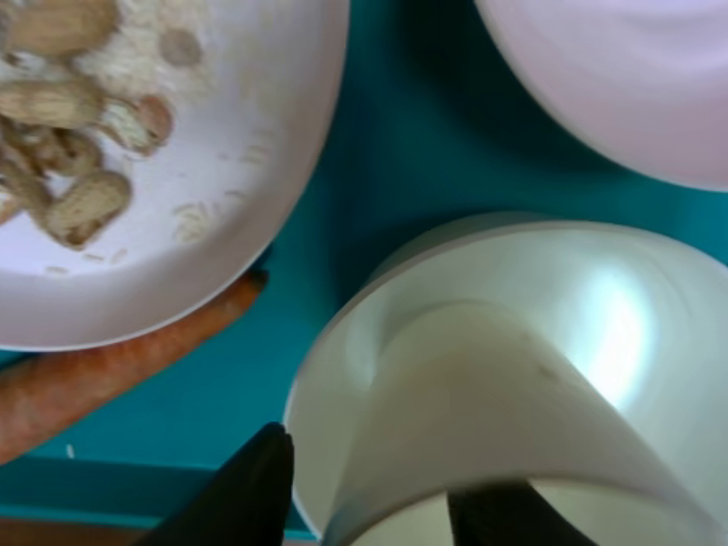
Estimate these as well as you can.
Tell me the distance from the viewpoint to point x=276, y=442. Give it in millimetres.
Roughly 83 mm from the viewpoint.

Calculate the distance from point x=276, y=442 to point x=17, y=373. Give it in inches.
It comes to 4.6 in.

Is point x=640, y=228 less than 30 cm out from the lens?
yes

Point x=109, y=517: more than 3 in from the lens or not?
yes

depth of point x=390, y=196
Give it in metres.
About 0.140 m.

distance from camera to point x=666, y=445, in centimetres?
Approximately 13.5 cm.

